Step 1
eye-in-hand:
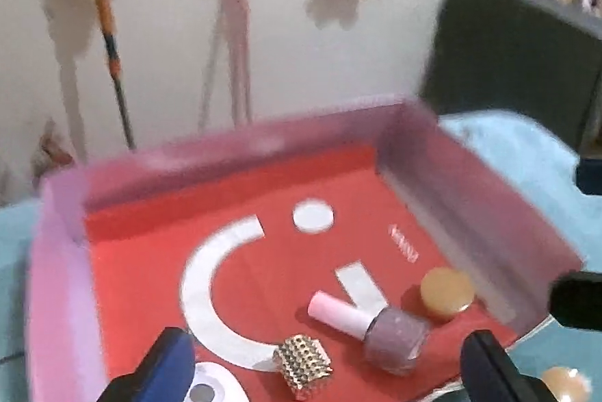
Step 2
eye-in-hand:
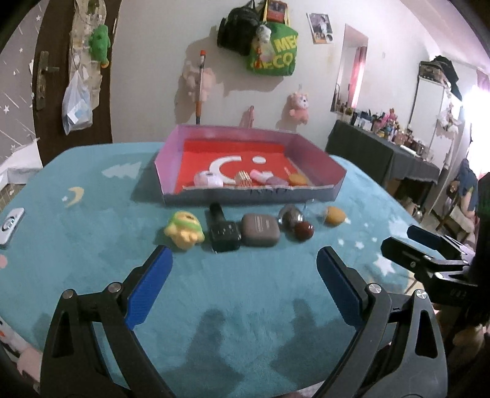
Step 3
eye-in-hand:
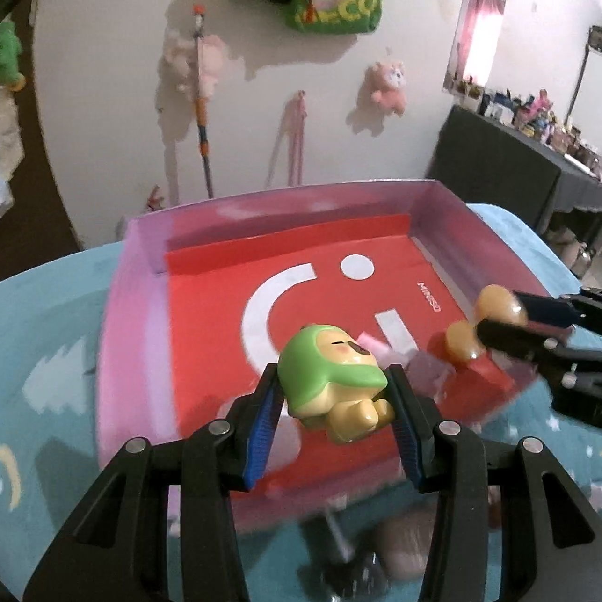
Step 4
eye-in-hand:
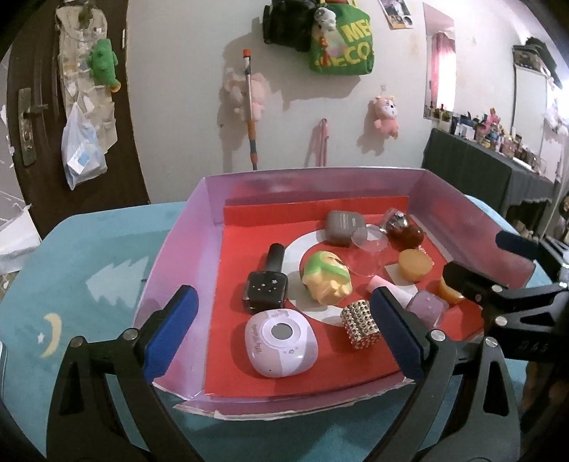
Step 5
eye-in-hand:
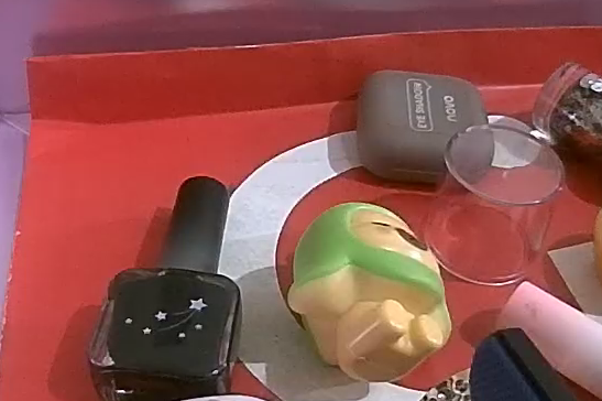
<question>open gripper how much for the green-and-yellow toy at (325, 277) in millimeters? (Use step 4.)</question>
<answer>The real width of the green-and-yellow toy at (325, 277) is roughly 37 mm.</answer>
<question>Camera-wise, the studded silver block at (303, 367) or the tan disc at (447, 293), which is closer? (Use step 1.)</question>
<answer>In the depth comparison of the studded silver block at (303, 367) and the tan disc at (447, 293), the closer one is the studded silver block.</answer>
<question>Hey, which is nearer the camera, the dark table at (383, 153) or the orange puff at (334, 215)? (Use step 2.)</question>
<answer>Of the dark table at (383, 153) and the orange puff at (334, 215), the shallower in depth is the orange puff.</answer>
